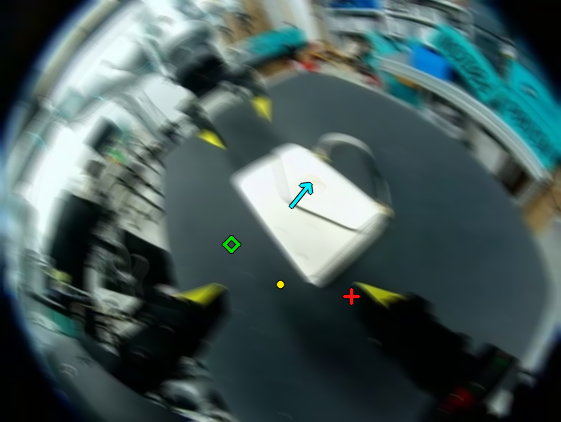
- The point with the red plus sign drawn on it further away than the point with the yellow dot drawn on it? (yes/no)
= no
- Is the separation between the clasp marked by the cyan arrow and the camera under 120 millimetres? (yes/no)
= no
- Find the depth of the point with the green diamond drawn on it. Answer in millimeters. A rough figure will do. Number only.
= 311
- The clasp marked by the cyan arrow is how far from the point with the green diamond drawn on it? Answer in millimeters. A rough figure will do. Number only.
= 168
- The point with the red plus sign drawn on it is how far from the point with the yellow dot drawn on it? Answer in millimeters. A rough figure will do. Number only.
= 102
